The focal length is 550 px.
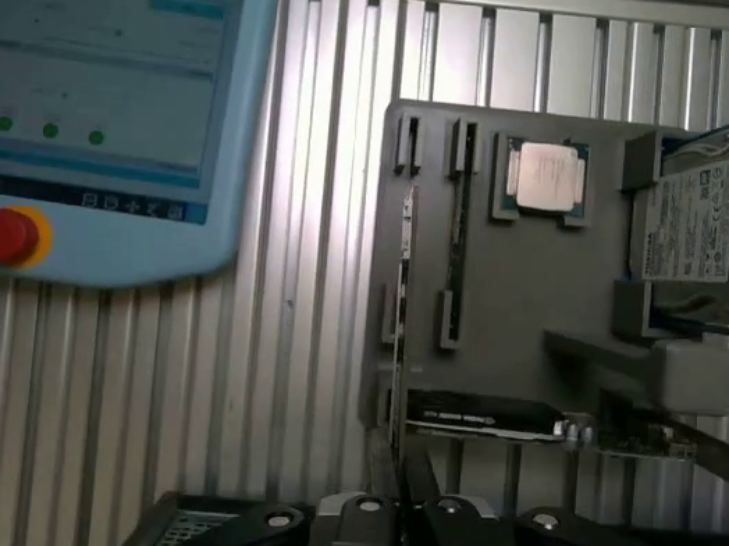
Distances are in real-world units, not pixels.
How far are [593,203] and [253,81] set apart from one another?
234mm

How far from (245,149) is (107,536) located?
0.27 metres

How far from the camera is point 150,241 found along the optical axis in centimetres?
32.1

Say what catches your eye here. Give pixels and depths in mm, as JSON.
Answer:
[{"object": "tabletop", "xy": [120, 404], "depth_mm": 356}, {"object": "light-blue teach pendant", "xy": [91, 97], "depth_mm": 328}, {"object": "grey parts tray", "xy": [522, 293], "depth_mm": 362}]

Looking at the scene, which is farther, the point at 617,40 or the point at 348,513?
the point at 617,40

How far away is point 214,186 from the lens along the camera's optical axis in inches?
12.83

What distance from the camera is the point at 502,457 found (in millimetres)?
372

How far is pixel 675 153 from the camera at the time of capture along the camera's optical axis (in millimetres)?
318

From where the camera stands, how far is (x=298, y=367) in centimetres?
36.2

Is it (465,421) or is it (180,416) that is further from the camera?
(180,416)

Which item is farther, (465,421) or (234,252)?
(234,252)

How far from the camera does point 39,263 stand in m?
0.32

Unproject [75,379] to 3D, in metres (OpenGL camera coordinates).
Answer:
(-0.189, -0.070, -0.354)

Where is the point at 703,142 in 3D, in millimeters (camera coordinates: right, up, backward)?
(185, 71, -297)

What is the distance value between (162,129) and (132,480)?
0.741 ft

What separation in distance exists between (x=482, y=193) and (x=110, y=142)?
237mm

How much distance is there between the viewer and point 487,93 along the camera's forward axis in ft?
1.22

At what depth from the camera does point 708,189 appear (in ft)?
0.93
